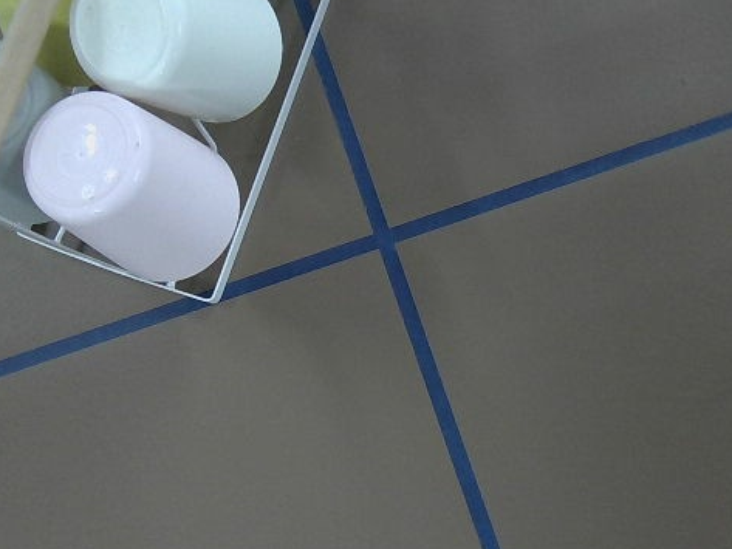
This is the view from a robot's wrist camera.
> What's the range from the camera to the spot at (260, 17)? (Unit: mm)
356
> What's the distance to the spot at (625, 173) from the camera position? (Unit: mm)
446
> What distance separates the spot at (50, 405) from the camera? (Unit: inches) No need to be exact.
18
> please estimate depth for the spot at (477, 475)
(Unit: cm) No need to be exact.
43
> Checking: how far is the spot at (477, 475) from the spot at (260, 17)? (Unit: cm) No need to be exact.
28
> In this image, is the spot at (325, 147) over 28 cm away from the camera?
yep
